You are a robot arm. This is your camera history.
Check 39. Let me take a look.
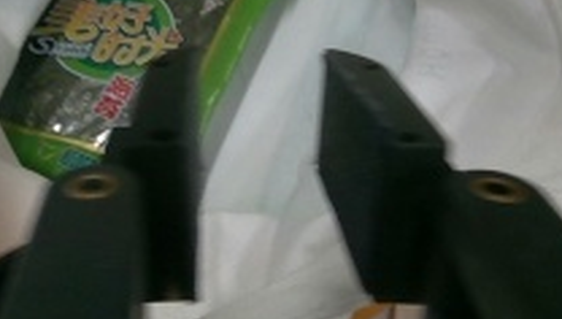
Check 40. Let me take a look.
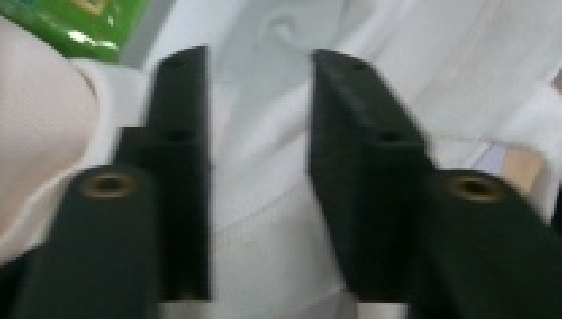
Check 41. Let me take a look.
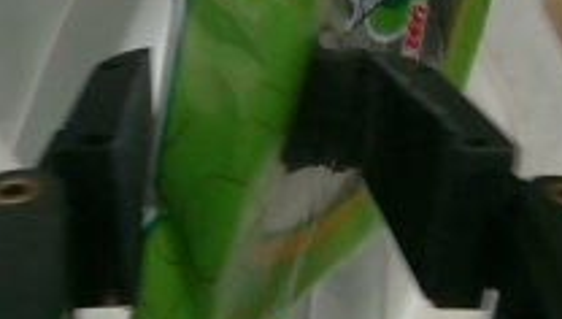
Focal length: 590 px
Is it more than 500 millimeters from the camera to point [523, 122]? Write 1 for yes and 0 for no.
0
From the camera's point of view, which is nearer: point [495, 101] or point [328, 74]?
point [328, 74]
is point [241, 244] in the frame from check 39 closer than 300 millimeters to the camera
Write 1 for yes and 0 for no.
1
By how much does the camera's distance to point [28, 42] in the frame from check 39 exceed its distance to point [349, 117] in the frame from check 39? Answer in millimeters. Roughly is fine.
131
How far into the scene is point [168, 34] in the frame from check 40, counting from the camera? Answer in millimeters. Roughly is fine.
203
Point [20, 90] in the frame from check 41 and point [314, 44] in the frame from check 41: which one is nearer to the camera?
point [314, 44] in the frame from check 41
